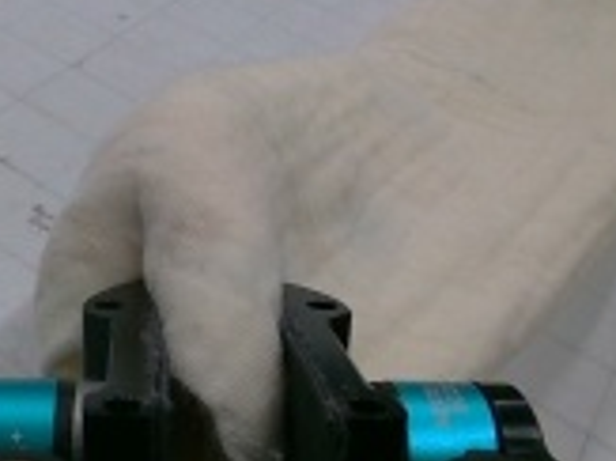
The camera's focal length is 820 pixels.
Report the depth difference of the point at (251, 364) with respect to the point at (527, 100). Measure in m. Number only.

-0.132

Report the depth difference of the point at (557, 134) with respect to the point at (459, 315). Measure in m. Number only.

0.049

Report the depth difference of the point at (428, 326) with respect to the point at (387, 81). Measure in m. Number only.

-0.042

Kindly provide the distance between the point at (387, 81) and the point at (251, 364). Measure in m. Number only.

0.127

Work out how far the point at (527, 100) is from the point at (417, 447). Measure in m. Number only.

0.160

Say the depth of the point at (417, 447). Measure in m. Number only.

0.081

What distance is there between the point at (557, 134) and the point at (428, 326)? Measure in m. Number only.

0.077

